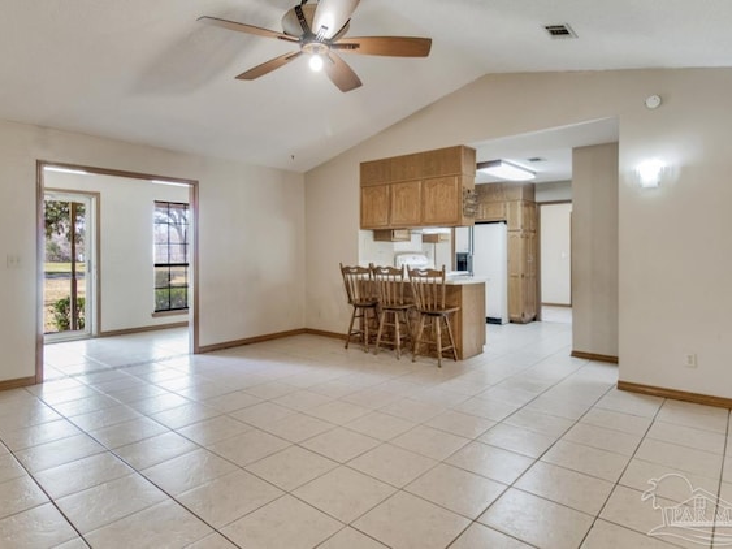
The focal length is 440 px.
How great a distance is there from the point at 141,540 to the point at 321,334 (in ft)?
15.6

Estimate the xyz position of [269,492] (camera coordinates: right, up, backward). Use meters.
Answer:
(-0.51, -1.14, -2.29)

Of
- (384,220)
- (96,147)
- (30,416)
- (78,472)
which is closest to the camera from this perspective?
(78,472)

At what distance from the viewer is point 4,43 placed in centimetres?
296

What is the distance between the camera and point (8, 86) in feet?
11.3

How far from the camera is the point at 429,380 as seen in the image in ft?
14.3

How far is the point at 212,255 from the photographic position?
559 cm

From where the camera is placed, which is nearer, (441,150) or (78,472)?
(78,472)

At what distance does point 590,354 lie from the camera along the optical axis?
5.23m

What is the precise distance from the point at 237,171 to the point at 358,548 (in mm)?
5049

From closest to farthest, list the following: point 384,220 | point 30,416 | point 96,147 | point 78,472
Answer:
1. point 78,472
2. point 30,416
3. point 96,147
4. point 384,220

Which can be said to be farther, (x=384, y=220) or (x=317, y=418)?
(x=384, y=220)

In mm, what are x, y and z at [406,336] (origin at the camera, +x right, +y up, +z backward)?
(516, -797, -5703)

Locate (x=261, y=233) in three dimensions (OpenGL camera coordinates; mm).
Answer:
(-1479, 581, -6191)

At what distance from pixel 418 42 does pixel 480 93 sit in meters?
2.30

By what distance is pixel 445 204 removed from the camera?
5.36 metres

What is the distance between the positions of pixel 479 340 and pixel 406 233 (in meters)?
1.88

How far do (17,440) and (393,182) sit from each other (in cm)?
461

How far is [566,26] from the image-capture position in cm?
317

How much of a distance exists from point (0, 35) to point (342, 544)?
3.78 metres

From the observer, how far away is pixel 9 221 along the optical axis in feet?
13.0

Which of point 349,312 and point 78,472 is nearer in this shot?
point 78,472

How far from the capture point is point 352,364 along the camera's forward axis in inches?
195
